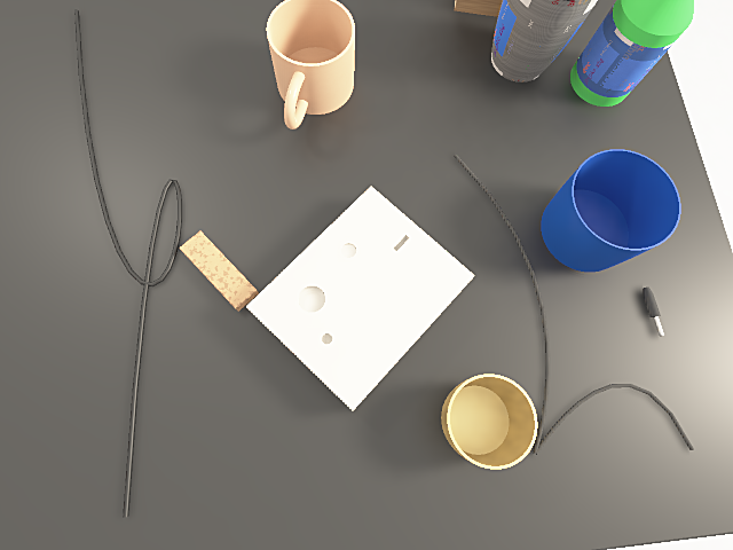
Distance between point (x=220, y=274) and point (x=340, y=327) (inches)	4.7
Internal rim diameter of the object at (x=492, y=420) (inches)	2.5
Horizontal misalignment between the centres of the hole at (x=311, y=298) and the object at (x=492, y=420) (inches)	6.7
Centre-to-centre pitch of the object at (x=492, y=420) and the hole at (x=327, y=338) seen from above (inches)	5.6
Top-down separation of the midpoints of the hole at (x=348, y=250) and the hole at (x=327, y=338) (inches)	3.1
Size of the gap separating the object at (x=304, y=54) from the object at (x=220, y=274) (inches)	4.9
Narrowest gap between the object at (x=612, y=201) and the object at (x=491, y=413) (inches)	5.1
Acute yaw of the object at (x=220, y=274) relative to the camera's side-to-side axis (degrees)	45
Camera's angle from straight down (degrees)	16
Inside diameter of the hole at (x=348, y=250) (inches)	0.5
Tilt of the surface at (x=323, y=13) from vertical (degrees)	0
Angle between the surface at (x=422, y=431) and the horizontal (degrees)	0
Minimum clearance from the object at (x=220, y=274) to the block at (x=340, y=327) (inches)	0.4
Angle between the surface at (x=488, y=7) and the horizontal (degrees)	90
